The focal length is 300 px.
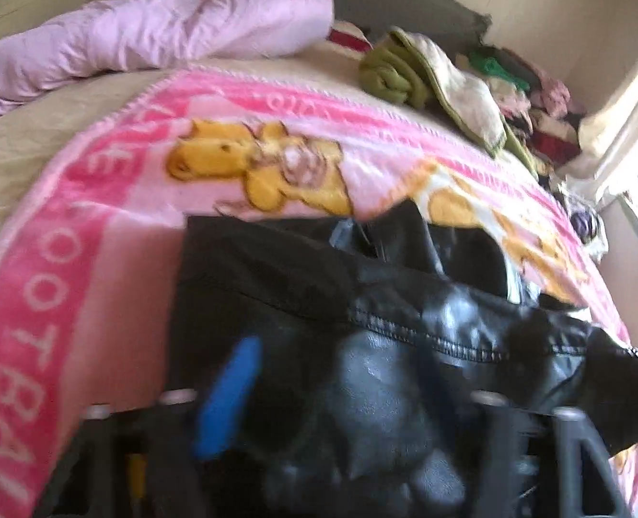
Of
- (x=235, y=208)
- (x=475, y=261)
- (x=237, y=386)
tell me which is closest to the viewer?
(x=237, y=386)

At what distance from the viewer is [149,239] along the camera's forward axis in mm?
195

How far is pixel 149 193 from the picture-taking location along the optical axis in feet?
0.760

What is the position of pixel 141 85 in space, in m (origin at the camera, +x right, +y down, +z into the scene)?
(-0.325, -0.316, 0.397)

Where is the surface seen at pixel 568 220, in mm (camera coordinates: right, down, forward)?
(725, -120, 632)

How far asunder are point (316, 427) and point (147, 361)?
0.106m

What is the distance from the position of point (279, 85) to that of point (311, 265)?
0.450 metres

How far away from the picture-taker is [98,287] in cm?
15.8

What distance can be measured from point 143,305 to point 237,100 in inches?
12.91

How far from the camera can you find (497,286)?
0.835 ft

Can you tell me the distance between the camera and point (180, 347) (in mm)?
131

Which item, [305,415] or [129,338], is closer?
[305,415]

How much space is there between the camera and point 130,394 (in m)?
0.131

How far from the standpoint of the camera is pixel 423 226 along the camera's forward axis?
0.859 feet

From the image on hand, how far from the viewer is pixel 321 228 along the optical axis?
0.733ft

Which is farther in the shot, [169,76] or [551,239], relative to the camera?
[551,239]

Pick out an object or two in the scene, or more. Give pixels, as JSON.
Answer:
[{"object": "pink blanket", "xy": [69, 297]}]

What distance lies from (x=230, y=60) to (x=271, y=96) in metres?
0.320
